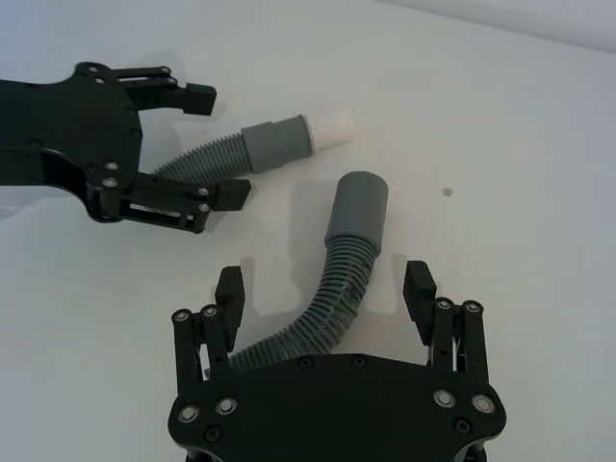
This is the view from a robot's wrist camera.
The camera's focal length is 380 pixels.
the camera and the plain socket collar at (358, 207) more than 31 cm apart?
No.
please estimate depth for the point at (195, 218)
The depth is 16.5 cm.
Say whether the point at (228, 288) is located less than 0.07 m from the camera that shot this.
No.
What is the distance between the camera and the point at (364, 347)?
Depth: 16.3 cm.
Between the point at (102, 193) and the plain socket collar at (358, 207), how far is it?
Approximately 10.0 cm.
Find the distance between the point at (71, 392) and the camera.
Around 16.8 cm.
